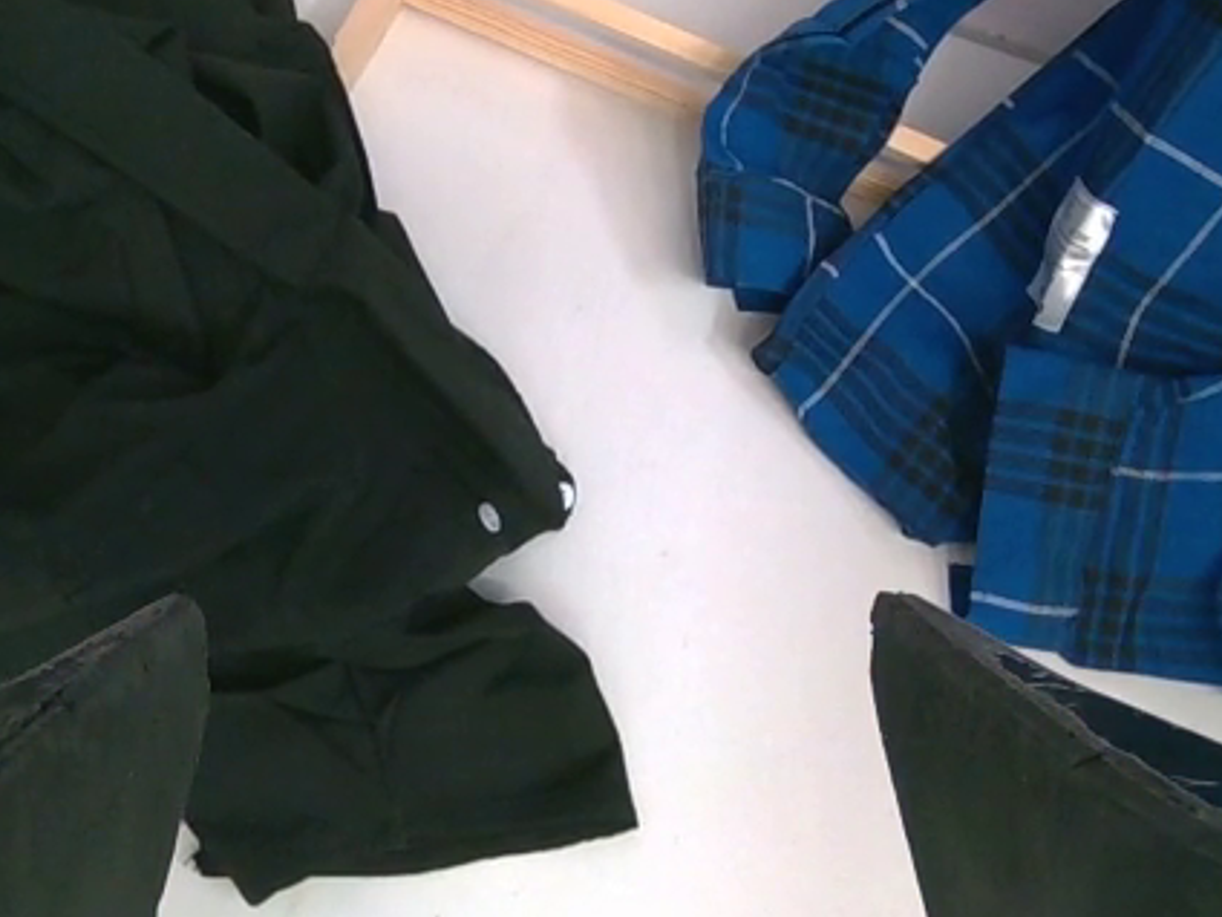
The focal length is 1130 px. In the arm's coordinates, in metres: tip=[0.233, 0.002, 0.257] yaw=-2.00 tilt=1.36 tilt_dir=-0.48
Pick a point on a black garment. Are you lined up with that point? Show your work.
Black garment: pixel (73, 338)
Going straight down, the gripper lands at: (376, 884)
Gap right in the picture: about -0.111 m
Gap up in the picture: about 0.155 m
Picture right, in the arm's axes = (cos(yaw), sin(yaw)) = (cos(-2.00), sin(-2.00)) = (-0.416, -0.909)
Picture up, in the arm's axes = (-sin(yaw), cos(yaw)) = (0.909, -0.416)
Move = gap right * picture right + gap up * picture up = -0.111 * (-0.416, -0.909) + 0.155 * (0.909, -0.416) = (0.187, 0.036) m
Goal = tip + move = (0.233, 0.002) + (0.187, 0.036) = (0.420, 0.038) m
Length of the move = sqrt(0.187^2 + 0.036^2) = 0.190 m
Lined up (within 0.02 m)? 0.190 >= 0.02, so no
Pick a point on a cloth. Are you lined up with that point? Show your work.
Cloth: pixel (1188, 425)
Going straight down, the gripper lands at: (376, 884)
Gap right in the picture: about 0.309 m
Gap up in the picture: about 0.175 m
Picture right, in the arm's axes = (cos(yaw), sin(yaw)) = (cos(-2.00), sin(-2.00)) = (-0.416, -0.909)
Picture up, in the arm's axes = (-sin(yaw), cos(yaw)) = (0.909, -0.416)
Move = gap right * picture right + gap up * picture up = 0.309 * (-0.416, -0.909) + 0.175 * (0.909, -0.416) = (0.031, -0.354) m
Goal = tip + move = (0.233, 0.002) + (0.031, -0.354) = (0.264, -0.352) m
Length of the move = sqrt(0.031^2 + (-0.354)^2) = 0.355 m
Lined up (within 0.02 m)? 0.355 >= 0.02, so no
